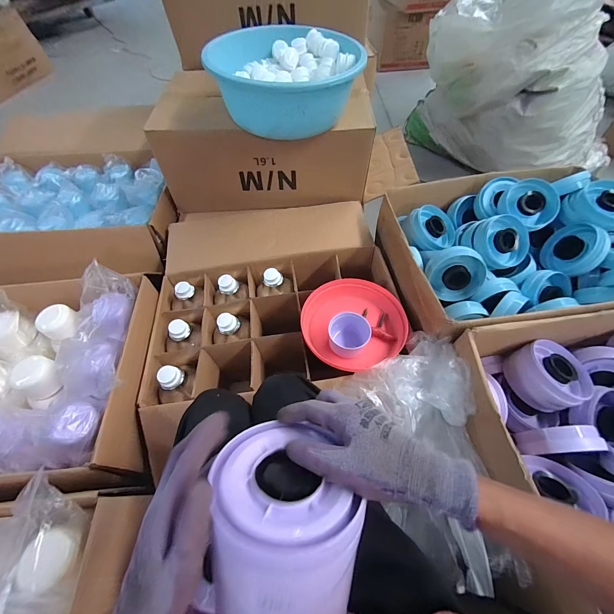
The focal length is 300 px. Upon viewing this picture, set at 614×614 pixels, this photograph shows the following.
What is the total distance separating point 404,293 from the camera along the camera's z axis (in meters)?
0.720

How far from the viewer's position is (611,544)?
20.5cm

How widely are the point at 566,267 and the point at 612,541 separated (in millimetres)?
733

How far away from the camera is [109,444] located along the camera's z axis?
0.533m

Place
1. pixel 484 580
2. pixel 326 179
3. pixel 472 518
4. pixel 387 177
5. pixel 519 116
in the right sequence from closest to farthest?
pixel 472 518, pixel 484 580, pixel 326 179, pixel 387 177, pixel 519 116

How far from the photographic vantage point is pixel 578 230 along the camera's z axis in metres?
0.726

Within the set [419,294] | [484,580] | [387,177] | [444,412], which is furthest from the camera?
[387,177]

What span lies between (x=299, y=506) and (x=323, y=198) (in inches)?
32.21

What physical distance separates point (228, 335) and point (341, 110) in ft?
1.940

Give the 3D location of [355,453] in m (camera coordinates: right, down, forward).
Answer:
(0.040, 0.119, 0.240)

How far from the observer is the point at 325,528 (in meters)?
0.215

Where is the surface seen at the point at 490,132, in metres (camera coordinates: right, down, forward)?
(0.719, -0.685, 1.161)

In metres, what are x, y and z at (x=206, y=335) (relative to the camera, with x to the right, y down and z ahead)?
(-0.245, 0.070, 0.719)

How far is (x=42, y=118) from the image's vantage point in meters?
1.046

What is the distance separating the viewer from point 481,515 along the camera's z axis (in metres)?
0.215

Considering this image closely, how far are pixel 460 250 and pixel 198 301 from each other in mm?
670

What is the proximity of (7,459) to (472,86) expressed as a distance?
1.681m

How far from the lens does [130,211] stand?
89.7 centimetres

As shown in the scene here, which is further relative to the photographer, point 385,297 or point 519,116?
point 519,116

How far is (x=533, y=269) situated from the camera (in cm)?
74.4

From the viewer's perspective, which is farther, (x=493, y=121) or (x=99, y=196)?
(x=493, y=121)

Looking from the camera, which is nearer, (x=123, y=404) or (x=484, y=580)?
(x=484, y=580)

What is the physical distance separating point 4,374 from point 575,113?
185.9 centimetres
